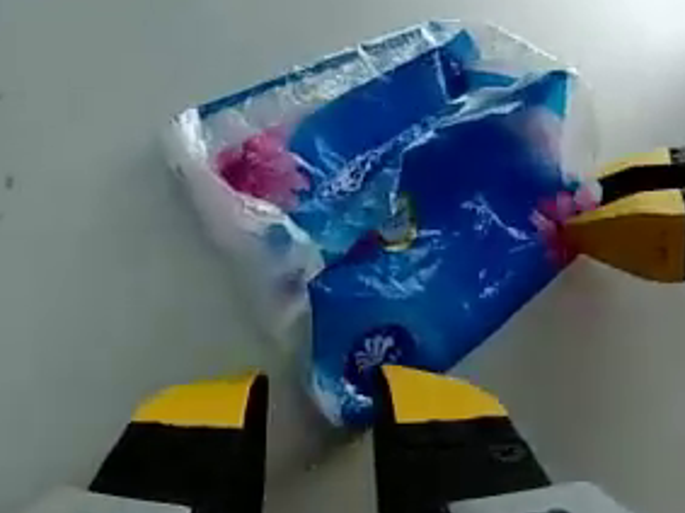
- What's the depth of the surface at (156, 332) in this frame?
- The z-distance from the camera to the surface at (156, 332) is 13.1cm.
- From where this photo was taken, how far away is the surface at (478, 134)?
- The surface at (478, 134) appears at a camera distance of 15.7cm.
- I'd like to know the distance between the surface at (357, 509) and the surface at (536, 122).
- The surface at (536, 122) lies at a distance from the surface at (357, 509) of about 13.9cm.
- Based on this photo, what's the distance between the surface at (139, 180) and the surface at (325, 15)?
- Measured point to point, the surface at (139, 180) and the surface at (325, 15) are 10.3cm apart.
- Where along the depth axis is the surface at (325, 15), counting from the camera?
- Seen from the camera, the surface at (325, 15) lies at a depth of 18.8cm.
- Which object, the surface at (536, 122) or the surface at (139, 180), has more distance to the camera?
- Of the surface at (536, 122) and the surface at (139, 180), the more remote from the camera is the surface at (536, 122).
- camera to the surface at (357, 509) distance pls
- Looking through the camera, the surface at (357, 509) is about 13.3cm away.
